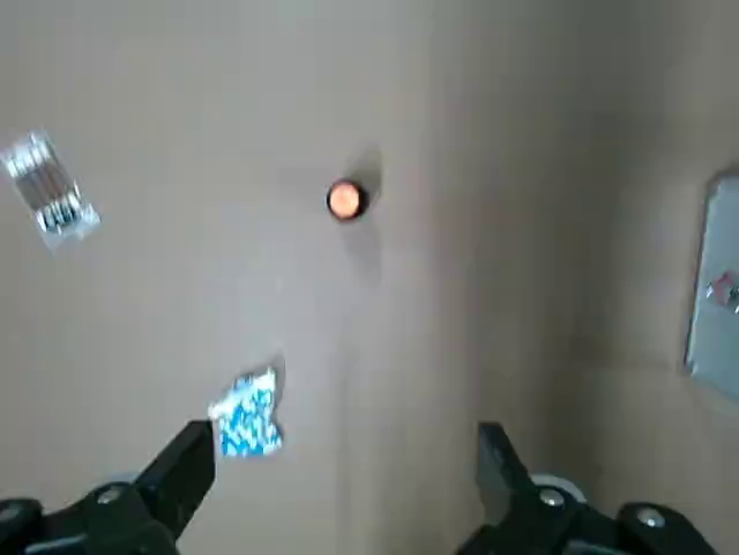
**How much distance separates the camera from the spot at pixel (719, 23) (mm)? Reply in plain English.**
498 mm, roughly.

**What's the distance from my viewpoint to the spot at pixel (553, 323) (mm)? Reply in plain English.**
I'd estimate 567 mm.

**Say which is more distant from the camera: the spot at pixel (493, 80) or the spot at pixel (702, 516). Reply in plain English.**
The spot at pixel (702, 516) is farther.

